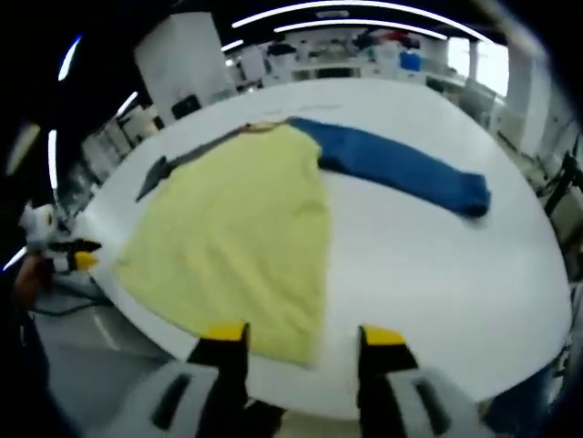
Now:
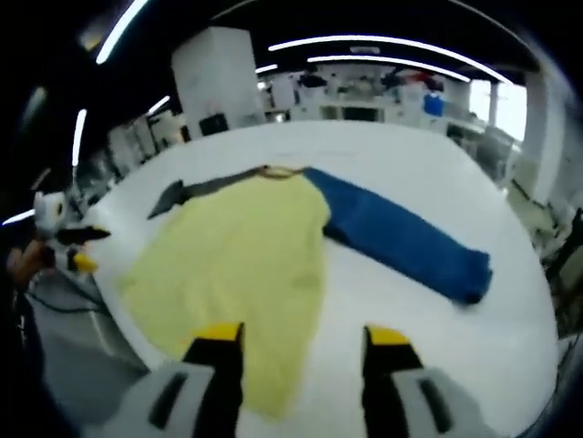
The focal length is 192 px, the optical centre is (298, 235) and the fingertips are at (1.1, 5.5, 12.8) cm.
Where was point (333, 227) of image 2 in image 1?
[327, 160]
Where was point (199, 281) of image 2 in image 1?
[198, 238]
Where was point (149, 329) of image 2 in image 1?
[153, 302]
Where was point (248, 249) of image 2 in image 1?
[243, 194]
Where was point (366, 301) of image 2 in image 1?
[374, 220]
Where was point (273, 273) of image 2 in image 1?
[273, 208]
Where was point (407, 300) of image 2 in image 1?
[415, 216]
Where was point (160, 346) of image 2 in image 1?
[168, 316]
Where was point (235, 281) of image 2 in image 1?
[235, 226]
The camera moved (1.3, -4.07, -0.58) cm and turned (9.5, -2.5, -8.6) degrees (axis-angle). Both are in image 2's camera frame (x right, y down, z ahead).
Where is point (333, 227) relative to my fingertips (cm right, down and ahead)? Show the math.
In image 1: (327, 160)
Lens distortion: too large to triangulate
Estimated depth ~ 26.2 cm
Right of the camera = (x - centre x) * depth / focal length = (333 - 298) * 26.2 / 192 = 4.8 cm
Down from the camera = (y - centre y) * depth / focal length = (227 - 235) * 26.2 / 192 = -1.1 cm
From the fingertips = (right, down, depth) - fingertips = (4.8, -1.1, 26.2) - (1.1, 5.5, 12.8) = (3.7, -6.6, 13.4) cm
Between the fingers? no
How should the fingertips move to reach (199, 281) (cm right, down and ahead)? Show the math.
In image 1: (198, 238)
Lens distortion: too large to triangulate
Estimated depth ~ 22.4 cm
Right of the camera ~ -13.0 cm
Down from the camera ~ 6.0 cm
From the fingertips = (right, down, depth) - fingertips = (-13.0, 6.0, 22.4) - (1.1, 5.5, 12.8) = (-14.1, 0.5, 9.6) cm
Between the fingers? no
